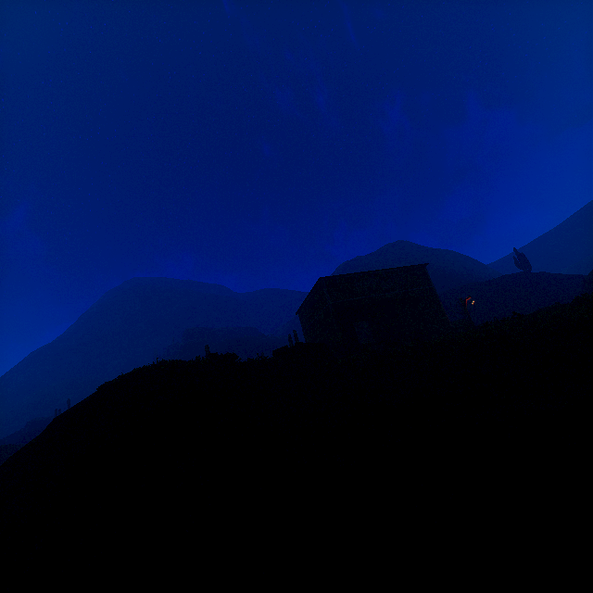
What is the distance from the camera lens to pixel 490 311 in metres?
36.2

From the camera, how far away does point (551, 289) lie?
3588 cm

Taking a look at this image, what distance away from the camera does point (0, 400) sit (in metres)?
63.9

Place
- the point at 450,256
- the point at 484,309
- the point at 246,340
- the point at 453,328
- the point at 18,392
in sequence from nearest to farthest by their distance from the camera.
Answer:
the point at 453,328
the point at 484,309
the point at 246,340
the point at 450,256
the point at 18,392

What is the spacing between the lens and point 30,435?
126ft

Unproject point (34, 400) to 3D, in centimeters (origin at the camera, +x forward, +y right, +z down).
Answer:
(5872, -5184, 2064)

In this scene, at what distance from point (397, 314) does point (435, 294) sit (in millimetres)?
4532

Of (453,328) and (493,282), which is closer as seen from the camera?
(453,328)

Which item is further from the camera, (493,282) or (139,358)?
(139,358)

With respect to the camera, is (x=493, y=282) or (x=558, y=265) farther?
(x=558, y=265)

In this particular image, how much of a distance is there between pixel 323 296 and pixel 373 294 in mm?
4147

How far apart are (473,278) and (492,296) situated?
1698 centimetres

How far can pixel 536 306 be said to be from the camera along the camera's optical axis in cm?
3422

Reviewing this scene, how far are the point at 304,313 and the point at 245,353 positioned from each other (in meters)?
25.4

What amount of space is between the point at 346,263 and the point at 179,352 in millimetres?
45493

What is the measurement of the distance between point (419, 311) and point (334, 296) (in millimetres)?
6382

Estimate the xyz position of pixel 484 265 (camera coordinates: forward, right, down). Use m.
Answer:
(63.62, 40.26, -6.66)

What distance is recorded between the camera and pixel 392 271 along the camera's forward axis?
25484mm

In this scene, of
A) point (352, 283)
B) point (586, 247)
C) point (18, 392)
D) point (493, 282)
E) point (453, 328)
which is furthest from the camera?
point (586, 247)

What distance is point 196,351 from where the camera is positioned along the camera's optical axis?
54594mm

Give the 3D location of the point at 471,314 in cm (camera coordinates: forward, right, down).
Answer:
(3747, 2207, 228)

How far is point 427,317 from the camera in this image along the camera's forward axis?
2444 centimetres

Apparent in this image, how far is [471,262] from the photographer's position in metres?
63.2
